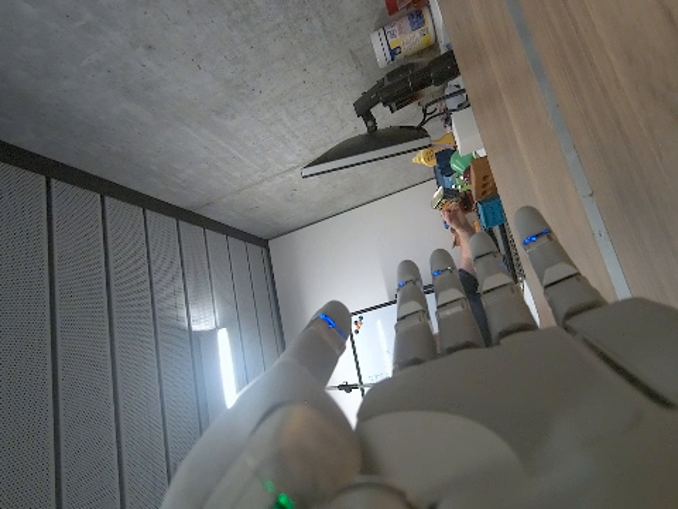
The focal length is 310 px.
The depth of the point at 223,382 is 165.7 centimetres.
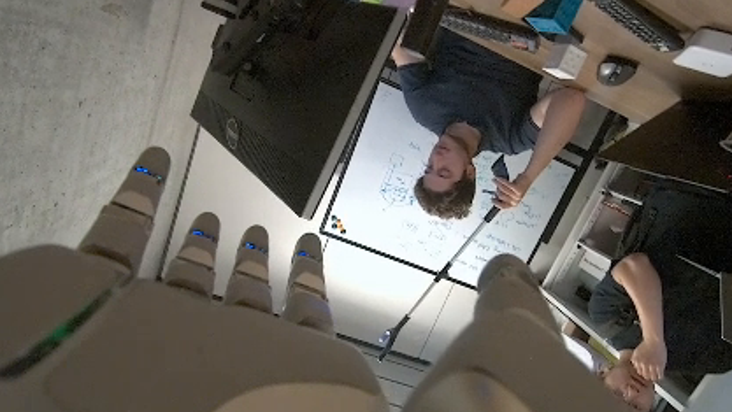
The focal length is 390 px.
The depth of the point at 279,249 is 229.4 centimetres.
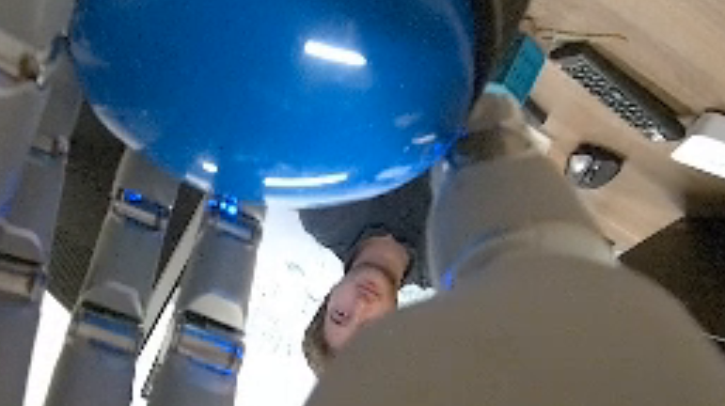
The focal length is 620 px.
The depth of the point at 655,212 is 122.3 centimetres.
